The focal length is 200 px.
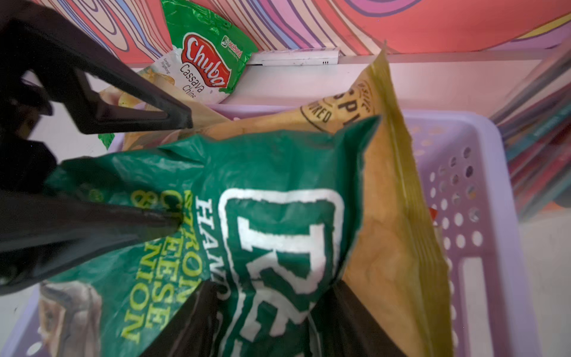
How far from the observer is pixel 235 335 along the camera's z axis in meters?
0.077

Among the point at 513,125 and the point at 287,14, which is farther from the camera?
the point at 287,14

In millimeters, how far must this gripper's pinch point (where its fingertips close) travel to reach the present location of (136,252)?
84

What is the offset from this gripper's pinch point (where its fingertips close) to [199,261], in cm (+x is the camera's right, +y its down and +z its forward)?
(-4.0, -1.1, 0.7)

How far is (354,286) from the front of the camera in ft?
0.281

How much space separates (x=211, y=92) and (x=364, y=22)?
248mm

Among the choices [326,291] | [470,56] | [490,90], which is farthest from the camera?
[470,56]

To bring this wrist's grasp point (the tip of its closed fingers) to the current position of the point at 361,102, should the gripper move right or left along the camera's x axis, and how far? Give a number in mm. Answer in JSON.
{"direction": "right", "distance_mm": 44}

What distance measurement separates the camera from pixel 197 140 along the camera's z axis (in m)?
0.102

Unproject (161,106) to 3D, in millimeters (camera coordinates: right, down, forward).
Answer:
(-80, -47, 139)

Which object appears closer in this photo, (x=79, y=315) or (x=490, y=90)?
(x=79, y=315)

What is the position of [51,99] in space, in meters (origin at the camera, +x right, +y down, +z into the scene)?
(-0.147, -0.048, 0.130)

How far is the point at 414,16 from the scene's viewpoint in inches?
10.39

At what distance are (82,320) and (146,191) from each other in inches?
3.11

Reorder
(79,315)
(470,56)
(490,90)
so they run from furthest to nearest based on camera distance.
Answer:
(470,56), (490,90), (79,315)

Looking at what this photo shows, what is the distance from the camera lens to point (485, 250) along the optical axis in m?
0.123

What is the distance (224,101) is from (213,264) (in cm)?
28.0

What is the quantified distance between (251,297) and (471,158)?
0.175 metres

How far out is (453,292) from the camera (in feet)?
0.471

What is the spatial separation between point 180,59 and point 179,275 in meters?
0.393

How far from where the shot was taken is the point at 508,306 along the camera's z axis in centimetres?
10.7

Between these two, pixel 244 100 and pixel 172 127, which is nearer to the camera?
pixel 172 127

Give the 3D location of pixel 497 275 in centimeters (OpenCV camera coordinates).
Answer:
(12.6, 5.1, 11.3)

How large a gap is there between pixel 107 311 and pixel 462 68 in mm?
416

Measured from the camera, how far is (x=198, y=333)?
69 millimetres

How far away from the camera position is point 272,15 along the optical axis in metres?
0.307

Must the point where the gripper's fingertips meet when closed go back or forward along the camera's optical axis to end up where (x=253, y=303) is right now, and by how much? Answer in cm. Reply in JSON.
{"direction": "back", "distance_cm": 1.7}
